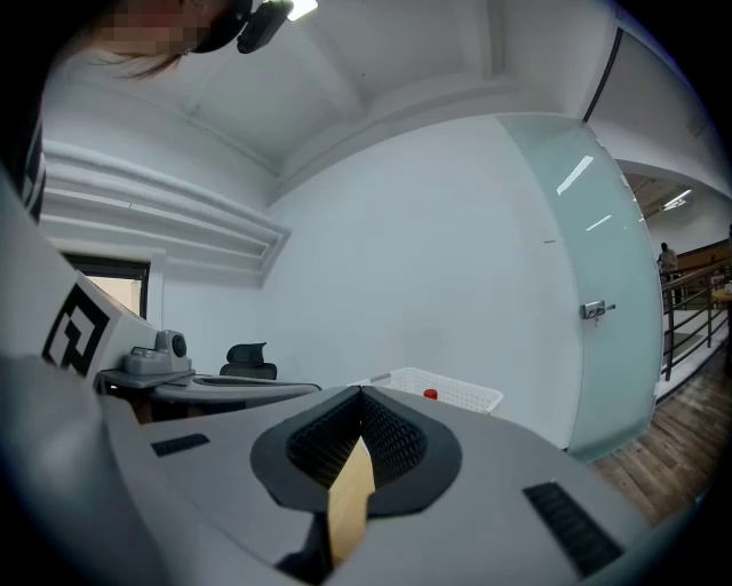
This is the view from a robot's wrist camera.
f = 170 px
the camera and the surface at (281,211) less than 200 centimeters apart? yes
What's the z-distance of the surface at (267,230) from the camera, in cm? 143.4 centimeters
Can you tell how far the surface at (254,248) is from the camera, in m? 1.594 meters
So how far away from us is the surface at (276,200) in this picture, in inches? 67.1 inches
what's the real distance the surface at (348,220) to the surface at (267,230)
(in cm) 81.5 centimeters
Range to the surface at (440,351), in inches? 36.5 inches
